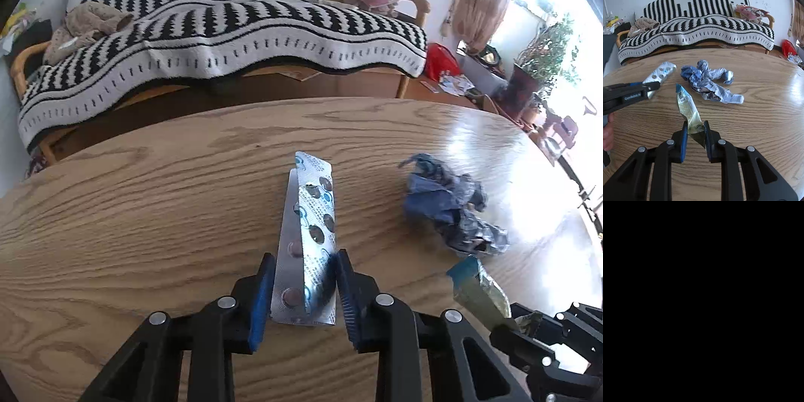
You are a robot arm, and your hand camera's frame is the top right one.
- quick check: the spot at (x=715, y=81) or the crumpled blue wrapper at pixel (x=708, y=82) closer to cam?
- I'd say the crumpled blue wrapper at pixel (x=708, y=82).
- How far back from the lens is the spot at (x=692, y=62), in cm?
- Looks like 24.6 cm.
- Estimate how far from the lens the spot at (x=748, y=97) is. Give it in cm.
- 17.1 cm from the camera.
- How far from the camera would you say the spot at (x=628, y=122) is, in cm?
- Close to 15.0 cm.
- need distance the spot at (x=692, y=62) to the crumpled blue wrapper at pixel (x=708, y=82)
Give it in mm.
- Around 119 mm, point to point.
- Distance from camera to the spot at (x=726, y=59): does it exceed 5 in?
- Yes
